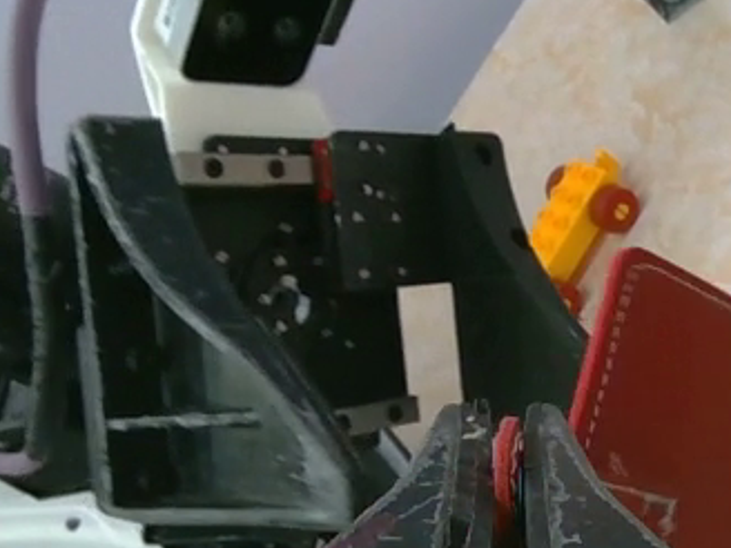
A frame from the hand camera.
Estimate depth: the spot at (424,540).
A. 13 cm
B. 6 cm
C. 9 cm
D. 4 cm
C.
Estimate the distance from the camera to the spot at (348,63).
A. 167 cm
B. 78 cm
B.
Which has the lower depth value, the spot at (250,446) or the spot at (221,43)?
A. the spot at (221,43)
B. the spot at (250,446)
B.
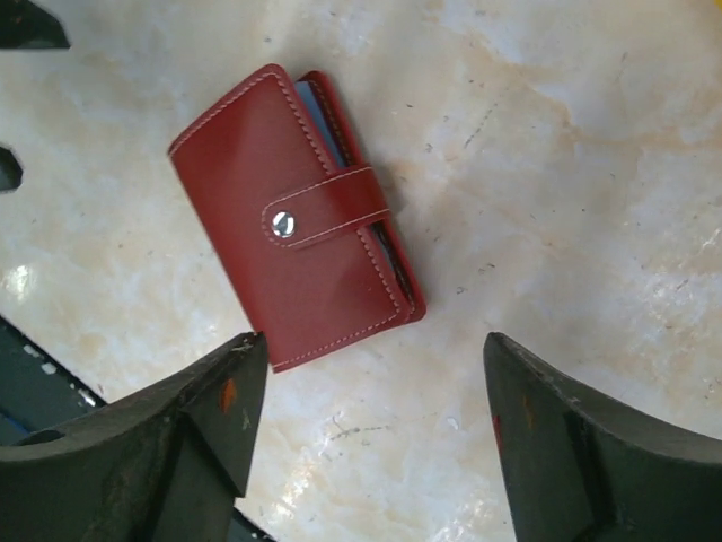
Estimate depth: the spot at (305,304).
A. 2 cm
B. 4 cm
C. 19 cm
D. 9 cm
C.
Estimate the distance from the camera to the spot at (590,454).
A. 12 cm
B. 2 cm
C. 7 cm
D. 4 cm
C.
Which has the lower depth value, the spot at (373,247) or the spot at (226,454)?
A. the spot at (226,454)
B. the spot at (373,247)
A.
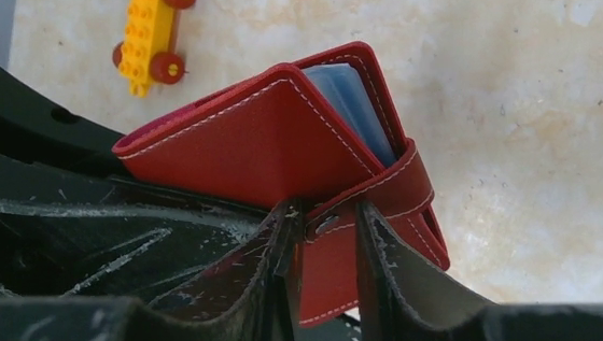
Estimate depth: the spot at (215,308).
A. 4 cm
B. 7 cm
B.
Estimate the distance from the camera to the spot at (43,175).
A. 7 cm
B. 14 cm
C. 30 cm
B.
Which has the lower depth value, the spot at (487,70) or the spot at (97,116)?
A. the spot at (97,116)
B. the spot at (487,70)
B.
